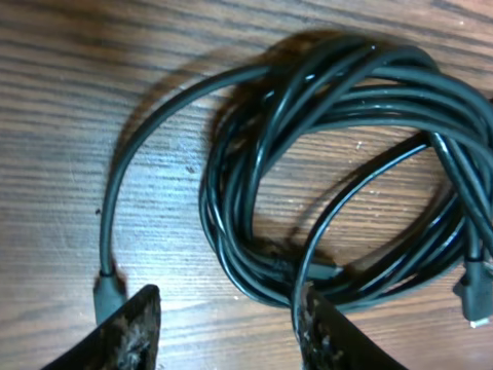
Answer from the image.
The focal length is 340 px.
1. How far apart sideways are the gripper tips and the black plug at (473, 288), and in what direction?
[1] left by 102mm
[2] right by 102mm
[2]
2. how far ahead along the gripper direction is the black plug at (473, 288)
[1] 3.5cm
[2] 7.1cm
[1]
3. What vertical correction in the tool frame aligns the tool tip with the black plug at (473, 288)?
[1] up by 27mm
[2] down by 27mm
[2]
